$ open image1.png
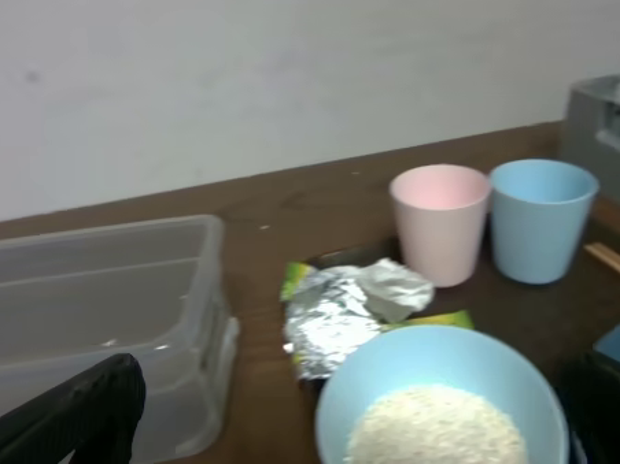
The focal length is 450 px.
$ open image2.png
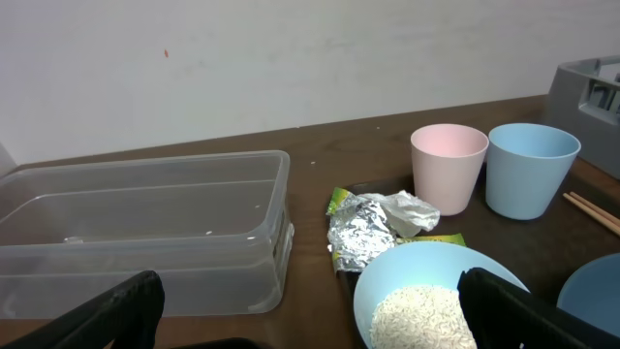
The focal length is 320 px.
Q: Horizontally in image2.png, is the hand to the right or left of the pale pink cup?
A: left
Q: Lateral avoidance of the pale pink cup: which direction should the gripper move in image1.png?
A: left
